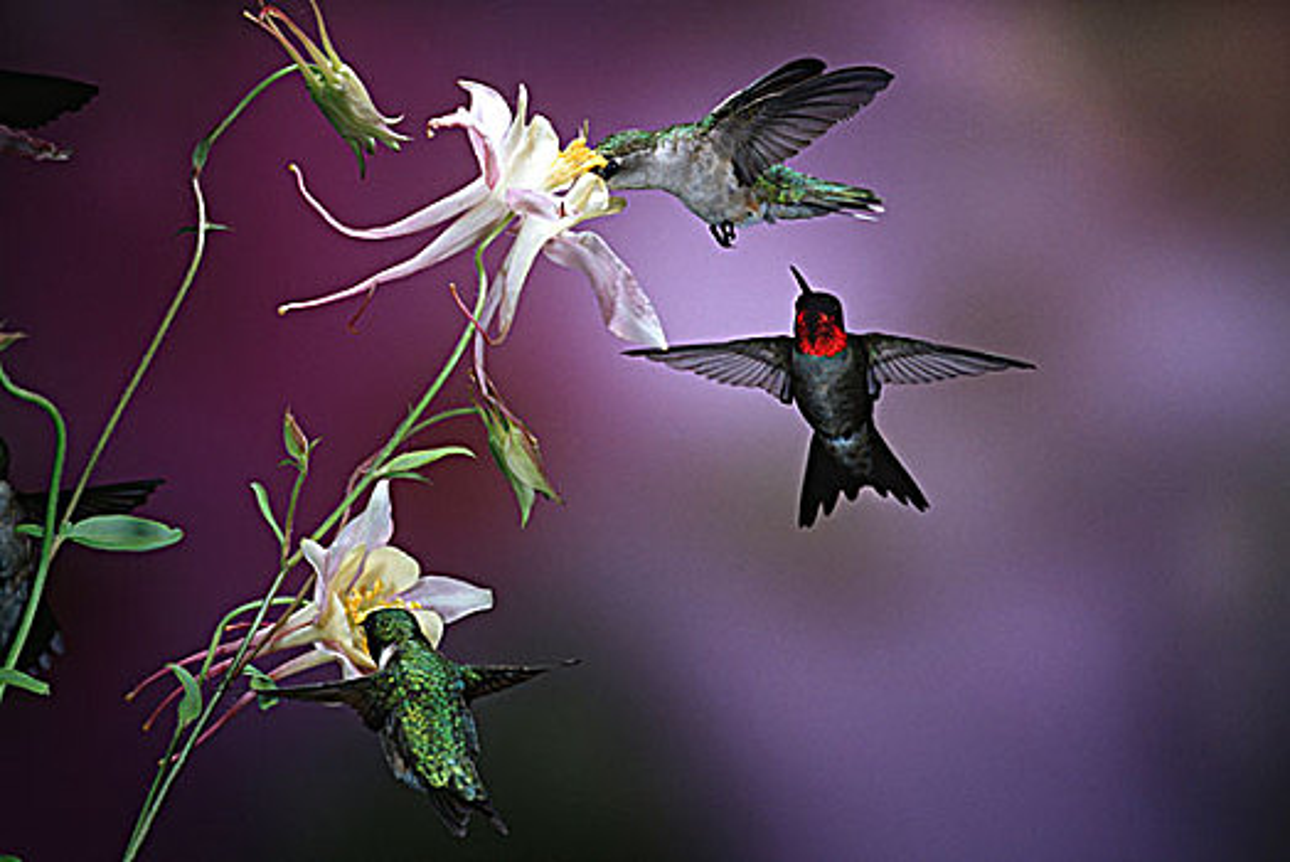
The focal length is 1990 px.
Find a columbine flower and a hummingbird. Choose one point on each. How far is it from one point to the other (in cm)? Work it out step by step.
Columbine flower: at (530, 200), depth ≈ 42.2 cm
Hummingbird: at (835, 390), depth ≈ 57.7 cm
Gap across the image ≈ 8.8 cm
Depth gap = 57.7 - 42.2 = 15.5 cm
Total distance = √(gap across the image² + depth gap²) = √(8.8² + 15.5²) = 17.8 cm
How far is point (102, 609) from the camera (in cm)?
55.4
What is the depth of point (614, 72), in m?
0.602
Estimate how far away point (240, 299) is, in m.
0.575
